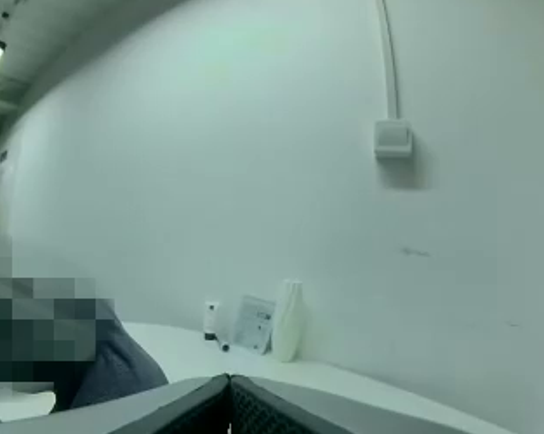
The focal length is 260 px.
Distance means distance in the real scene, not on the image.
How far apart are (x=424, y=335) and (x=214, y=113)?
0.911m

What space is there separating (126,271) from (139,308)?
17.3cm

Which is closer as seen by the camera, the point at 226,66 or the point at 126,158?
the point at 226,66

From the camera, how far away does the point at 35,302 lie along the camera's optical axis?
109mm

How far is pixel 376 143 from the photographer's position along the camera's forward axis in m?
0.624

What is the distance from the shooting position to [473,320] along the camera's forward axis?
1.674 feet

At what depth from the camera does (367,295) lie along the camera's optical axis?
61.7 cm

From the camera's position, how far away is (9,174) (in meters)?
1.943

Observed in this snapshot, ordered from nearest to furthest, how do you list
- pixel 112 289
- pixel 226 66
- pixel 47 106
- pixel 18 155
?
pixel 226 66 → pixel 112 289 → pixel 47 106 → pixel 18 155

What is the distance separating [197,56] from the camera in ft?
3.166

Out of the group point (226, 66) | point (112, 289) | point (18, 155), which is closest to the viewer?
point (226, 66)

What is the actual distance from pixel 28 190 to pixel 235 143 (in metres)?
1.987

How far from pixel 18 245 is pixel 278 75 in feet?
7.998

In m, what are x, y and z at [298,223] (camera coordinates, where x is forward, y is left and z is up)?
(0.716, -0.071, -0.016)

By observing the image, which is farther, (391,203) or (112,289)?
(112,289)

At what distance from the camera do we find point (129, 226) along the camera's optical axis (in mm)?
999

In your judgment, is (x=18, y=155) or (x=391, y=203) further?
(x=18, y=155)

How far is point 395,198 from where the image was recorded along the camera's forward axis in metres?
0.628

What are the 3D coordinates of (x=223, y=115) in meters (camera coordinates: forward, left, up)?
(0.868, 0.158, 0.349)

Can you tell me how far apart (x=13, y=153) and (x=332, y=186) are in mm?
3154

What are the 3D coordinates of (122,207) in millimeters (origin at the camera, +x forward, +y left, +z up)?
(1032, 644, 55)

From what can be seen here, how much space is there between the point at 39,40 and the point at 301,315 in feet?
9.173

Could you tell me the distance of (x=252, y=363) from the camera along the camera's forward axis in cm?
58.3
